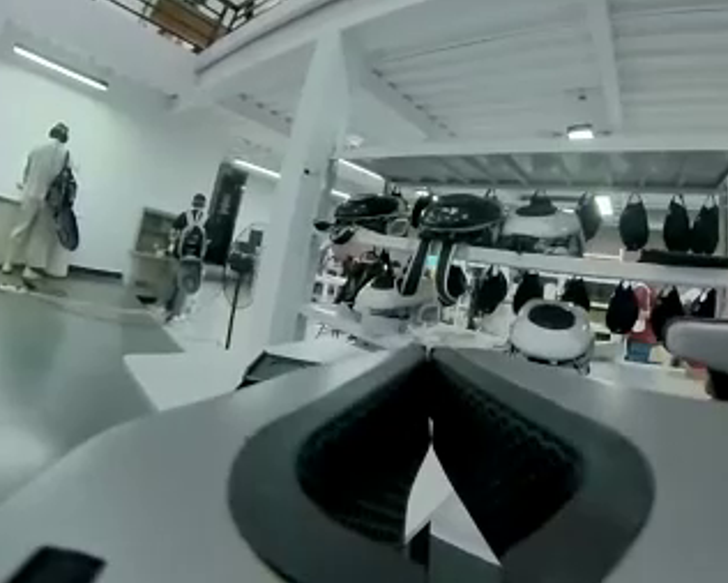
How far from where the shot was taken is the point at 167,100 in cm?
418.1

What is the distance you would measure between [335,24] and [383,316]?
5.896ft

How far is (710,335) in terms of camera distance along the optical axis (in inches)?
5.73

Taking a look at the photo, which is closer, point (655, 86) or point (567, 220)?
point (567, 220)

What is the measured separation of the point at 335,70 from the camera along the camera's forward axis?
179.5cm

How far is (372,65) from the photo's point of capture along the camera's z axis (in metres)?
2.506

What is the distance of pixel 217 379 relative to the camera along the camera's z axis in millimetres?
828

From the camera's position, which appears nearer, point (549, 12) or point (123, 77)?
point (549, 12)

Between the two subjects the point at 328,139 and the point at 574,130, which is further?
the point at 574,130

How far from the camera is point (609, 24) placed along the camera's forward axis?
3.659 ft

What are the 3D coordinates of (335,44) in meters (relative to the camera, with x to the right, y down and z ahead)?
(-0.231, -1.450, 1.755)

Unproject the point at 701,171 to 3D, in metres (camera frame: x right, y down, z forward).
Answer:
(1.329, -0.381, 0.930)

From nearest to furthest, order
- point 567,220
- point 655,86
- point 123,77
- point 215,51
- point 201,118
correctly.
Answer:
point 567,220, point 655,86, point 215,51, point 123,77, point 201,118

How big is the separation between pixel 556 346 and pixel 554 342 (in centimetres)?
1.8

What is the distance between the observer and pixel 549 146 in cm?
109.3

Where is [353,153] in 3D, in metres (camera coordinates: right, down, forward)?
(-0.073, -0.727, 1.768)

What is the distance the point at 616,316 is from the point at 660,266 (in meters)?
0.621

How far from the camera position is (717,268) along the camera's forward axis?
756mm

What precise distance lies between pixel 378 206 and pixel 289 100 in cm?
275.9

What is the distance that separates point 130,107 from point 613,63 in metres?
5.399

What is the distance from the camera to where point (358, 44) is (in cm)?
183.7

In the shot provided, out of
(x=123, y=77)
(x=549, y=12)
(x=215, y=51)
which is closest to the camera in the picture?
(x=549, y=12)

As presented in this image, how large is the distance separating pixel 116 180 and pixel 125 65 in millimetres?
1531
